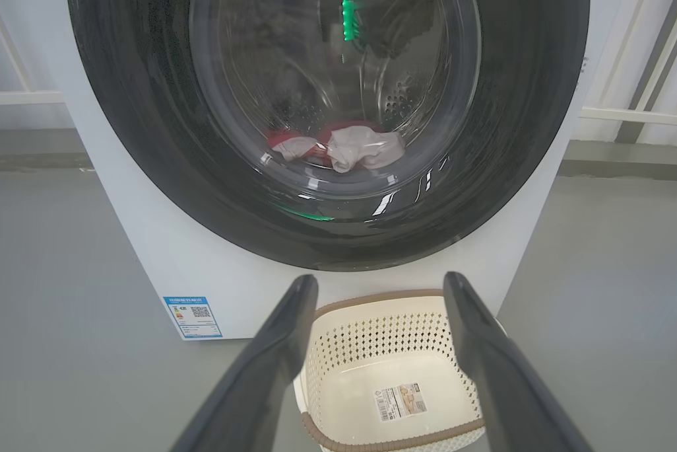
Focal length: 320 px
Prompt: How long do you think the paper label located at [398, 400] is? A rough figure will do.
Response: 8 cm.

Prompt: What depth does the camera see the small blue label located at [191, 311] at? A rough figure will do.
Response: 55 cm.

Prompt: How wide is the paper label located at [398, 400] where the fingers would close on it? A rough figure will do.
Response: 5 cm.

